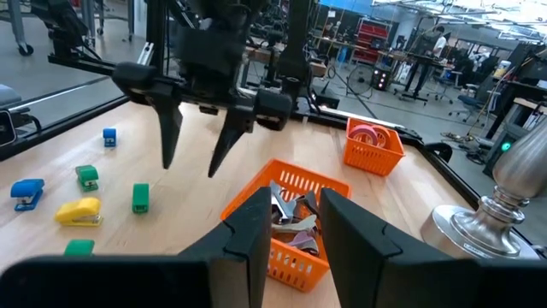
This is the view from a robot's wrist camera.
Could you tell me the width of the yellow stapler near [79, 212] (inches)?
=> 1.0 inches
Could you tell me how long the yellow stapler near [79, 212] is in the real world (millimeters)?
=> 39 millimeters
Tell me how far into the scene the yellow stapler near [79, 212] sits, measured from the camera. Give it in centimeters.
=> 27.0 centimeters
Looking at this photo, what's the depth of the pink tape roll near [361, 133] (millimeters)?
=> 586 millimeters
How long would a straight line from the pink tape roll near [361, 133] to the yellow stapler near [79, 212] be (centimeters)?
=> 50.6 centimeters
